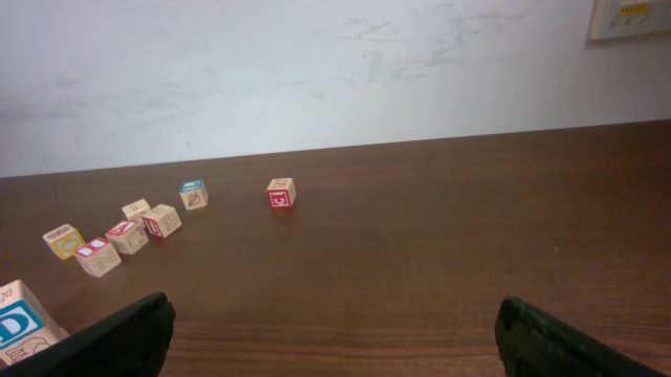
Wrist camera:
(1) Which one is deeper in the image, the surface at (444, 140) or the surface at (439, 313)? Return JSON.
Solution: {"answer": "surface at (444, 140)"}
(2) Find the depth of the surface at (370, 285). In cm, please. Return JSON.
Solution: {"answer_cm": 32.5}
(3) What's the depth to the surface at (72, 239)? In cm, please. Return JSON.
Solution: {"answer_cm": 43.2}
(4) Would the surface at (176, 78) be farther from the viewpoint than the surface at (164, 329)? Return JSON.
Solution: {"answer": true}
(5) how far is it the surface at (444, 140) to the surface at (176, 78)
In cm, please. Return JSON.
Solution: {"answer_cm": 48.0}
